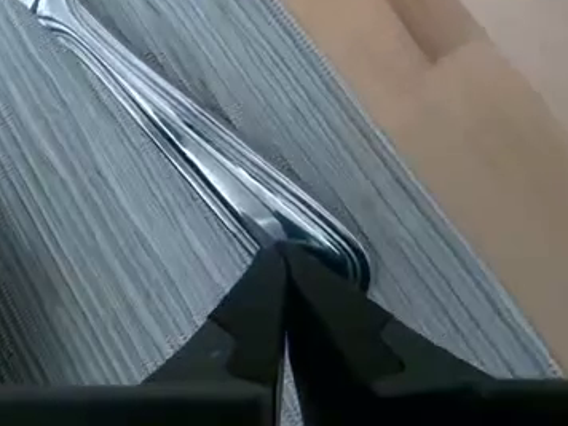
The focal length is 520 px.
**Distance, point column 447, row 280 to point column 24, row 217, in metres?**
Just about 0.110m.

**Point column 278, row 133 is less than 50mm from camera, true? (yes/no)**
No

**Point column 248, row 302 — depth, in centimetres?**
I'd estimate 8.0cm.

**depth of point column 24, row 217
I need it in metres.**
Its depth is about 0.139m.

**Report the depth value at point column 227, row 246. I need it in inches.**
Somewhere near 4.7in.

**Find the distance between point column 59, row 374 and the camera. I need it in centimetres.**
Around 13.9cm.

